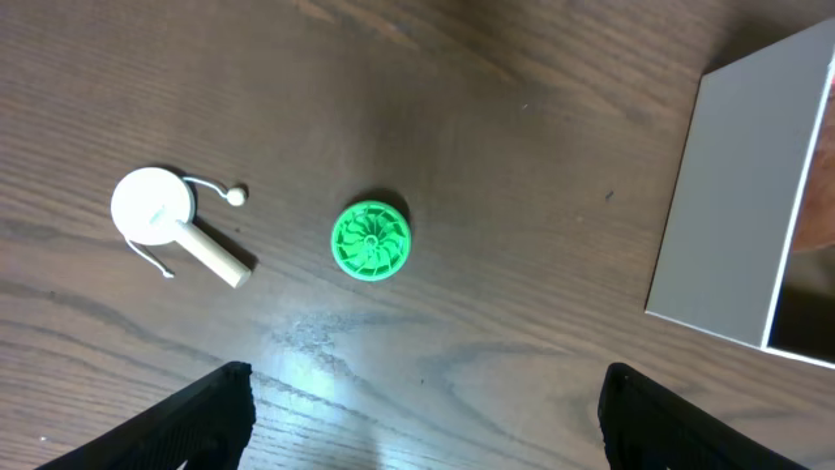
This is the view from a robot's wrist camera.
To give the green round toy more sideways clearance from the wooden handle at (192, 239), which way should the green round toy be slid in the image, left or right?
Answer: right
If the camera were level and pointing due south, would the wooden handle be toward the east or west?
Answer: east
